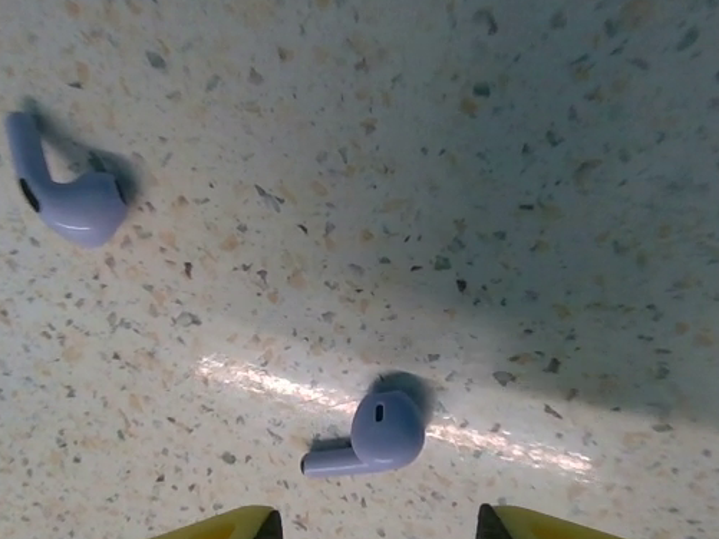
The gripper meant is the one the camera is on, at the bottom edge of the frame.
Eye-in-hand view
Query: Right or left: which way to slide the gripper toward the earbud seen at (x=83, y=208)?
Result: left
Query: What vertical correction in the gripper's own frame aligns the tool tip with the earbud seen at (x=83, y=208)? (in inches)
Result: up 1.7 in
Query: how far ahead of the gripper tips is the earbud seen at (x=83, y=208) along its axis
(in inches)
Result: 1.7 in
